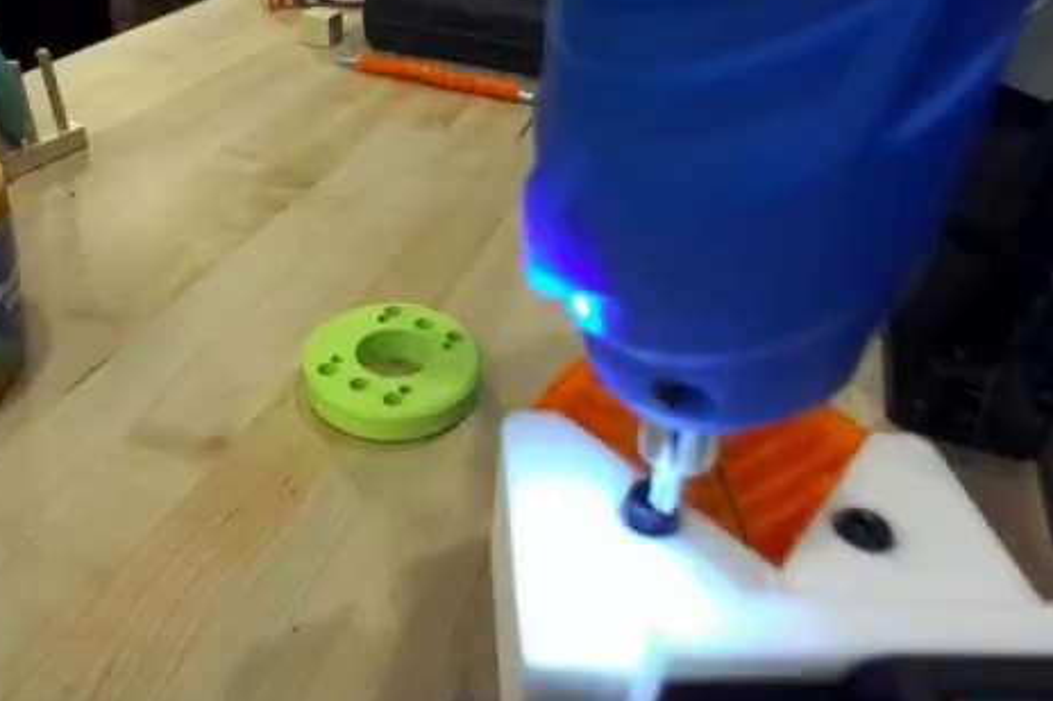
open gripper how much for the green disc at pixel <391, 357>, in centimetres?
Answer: To grasp the green disc at pixel <391, 357>, the gripper must open about 8 cm.
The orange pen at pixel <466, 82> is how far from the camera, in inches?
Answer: In this image, the depth of the orange pen at pixel <466, 82> is roughly 29 in.
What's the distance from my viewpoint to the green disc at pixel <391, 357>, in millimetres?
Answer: The green disc at pixel <391, 357> is at a depth of 427 mm.
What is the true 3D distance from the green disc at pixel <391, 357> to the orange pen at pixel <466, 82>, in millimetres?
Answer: The distance from the green disc at pixel <391, 357> to the orange pen at pixel <466, 82> is 391 mm.
